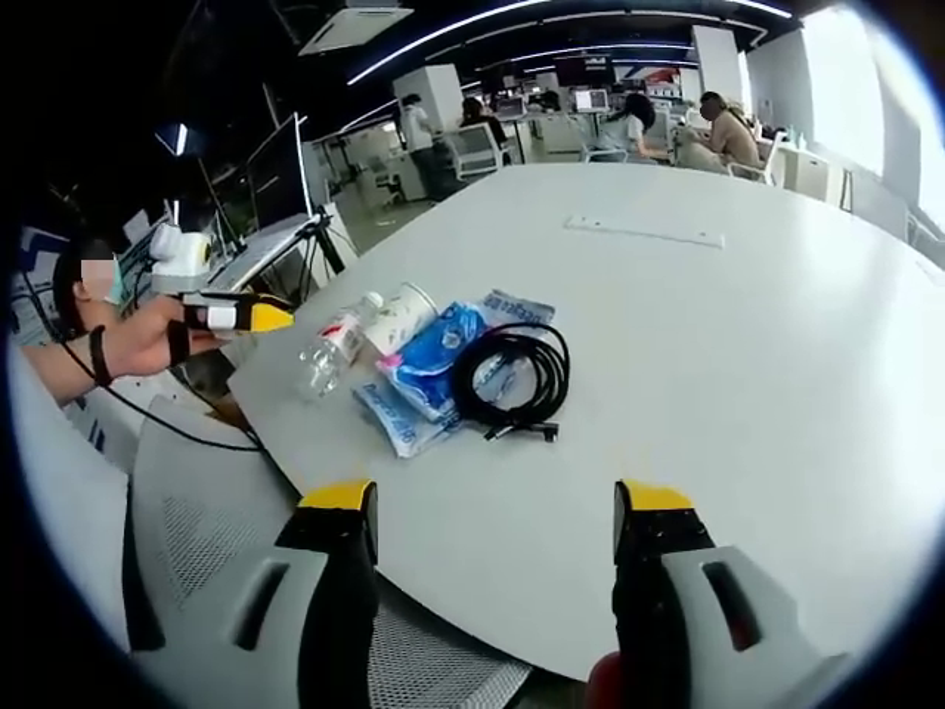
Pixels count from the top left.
[request] How long is the white paper cup at column 408, row 310 please?
A. 8 cm
B. 16 cm
C. 4 cm
[reply] A.
[request] How much distance separates the camera from the bottle at column 330, row 355?
A. 8 cm
B. 17 cm
C. 4 cm
D. 34 cm
[reply] D.
[request] What depth does the camera see the white paper cup at column 408, row 310 at?
A. 16 cm
B. 71 cm
C. 34 cm
[reply] C.
